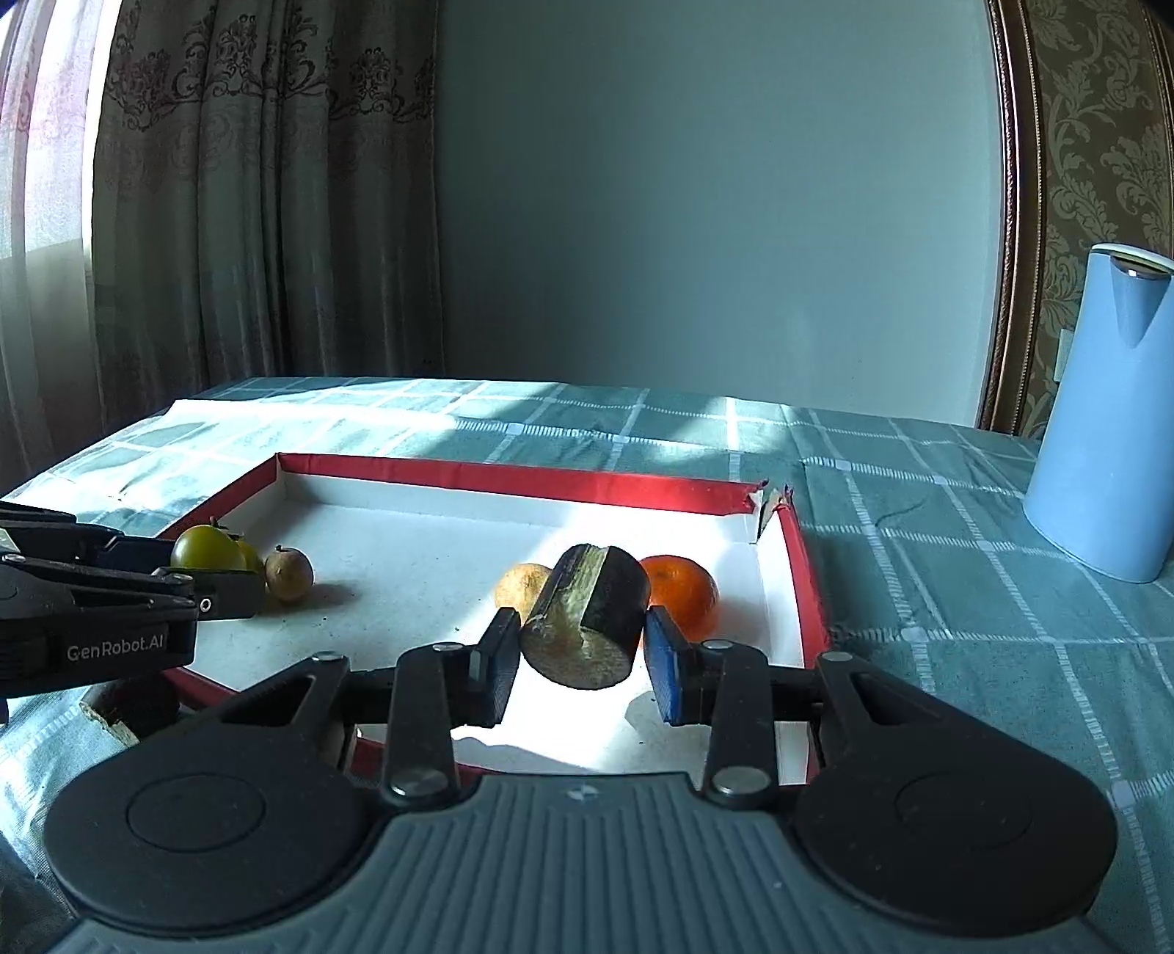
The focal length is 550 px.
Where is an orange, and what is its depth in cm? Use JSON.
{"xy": [682, 588], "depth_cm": 21.3}
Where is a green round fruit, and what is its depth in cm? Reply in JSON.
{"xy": [202, 548], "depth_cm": 17.6}
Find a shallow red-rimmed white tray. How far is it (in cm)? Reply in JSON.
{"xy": [409, 544], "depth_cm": 29.2}
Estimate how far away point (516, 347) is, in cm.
123.8
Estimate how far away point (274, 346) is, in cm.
91.8
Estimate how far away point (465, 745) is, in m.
0.18
